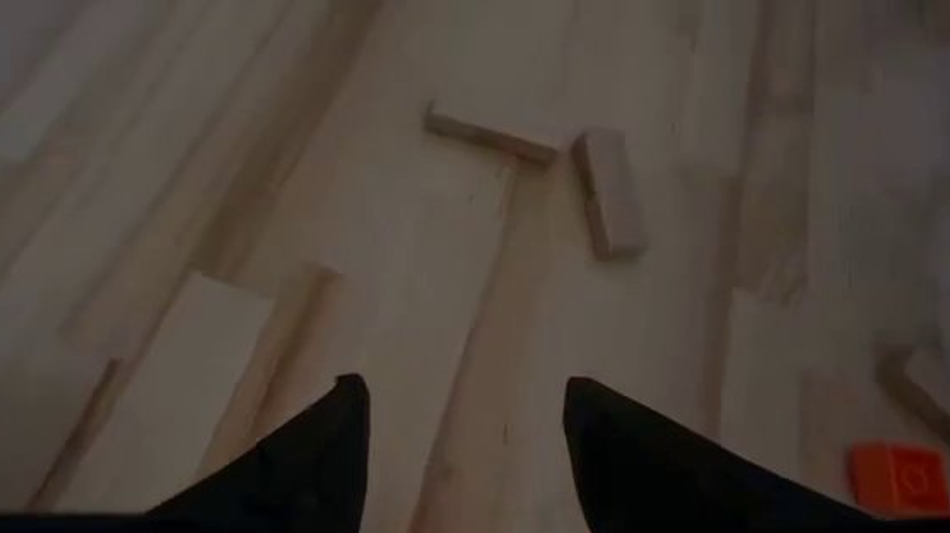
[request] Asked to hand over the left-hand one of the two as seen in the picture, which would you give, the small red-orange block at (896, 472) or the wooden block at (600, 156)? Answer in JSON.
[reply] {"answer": "the wooden block"}
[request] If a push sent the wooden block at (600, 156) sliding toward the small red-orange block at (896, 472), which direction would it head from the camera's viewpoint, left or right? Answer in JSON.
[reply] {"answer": "right"}
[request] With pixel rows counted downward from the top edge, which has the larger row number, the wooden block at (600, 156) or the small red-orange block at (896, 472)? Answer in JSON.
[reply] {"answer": "the small red-orange block"}
